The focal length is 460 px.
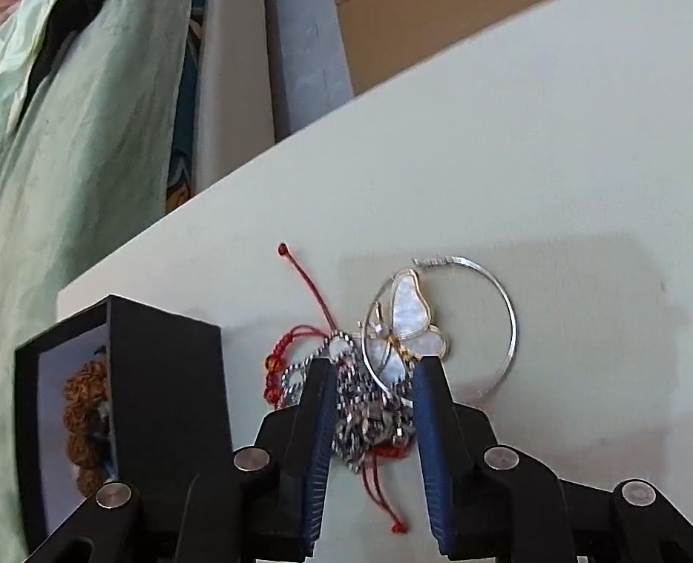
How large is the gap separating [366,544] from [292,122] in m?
0.83

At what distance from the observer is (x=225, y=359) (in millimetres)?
196

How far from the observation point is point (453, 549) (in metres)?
0.07

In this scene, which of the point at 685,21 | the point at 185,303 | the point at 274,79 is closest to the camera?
the point at 685,21

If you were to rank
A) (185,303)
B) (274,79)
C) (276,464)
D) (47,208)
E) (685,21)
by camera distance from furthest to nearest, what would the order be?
1. (274,79)
2. (47,208)
3. (185,303)
4. (685,21)
5. (276,464)

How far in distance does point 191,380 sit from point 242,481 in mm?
114

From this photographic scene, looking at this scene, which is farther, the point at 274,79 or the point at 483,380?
the point at 274,79

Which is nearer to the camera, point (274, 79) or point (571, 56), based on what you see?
point (571, 56)

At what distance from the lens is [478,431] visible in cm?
8.8

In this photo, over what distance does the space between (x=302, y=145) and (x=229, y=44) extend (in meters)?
0.60

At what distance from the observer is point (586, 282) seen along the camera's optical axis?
5.02 inches

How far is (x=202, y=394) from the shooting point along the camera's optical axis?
0.601ft

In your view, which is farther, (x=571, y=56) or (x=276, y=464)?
(x=571, y=56)

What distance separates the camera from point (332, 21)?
0.90m

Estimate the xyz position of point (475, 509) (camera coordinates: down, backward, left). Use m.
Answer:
(0.040, -0.071, -0.022)

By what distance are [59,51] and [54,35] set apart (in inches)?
1.07

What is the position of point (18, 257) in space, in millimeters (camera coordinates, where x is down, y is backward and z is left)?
(-20, -375, 332)

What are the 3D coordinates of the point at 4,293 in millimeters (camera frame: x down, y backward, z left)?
(17, -375, 353)

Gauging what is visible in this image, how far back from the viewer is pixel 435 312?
152mm

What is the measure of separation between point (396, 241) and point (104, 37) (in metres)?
0.52

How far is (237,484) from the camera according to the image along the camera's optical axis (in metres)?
0.07

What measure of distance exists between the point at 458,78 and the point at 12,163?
59.6 centimetres

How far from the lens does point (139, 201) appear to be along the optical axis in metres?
0.41
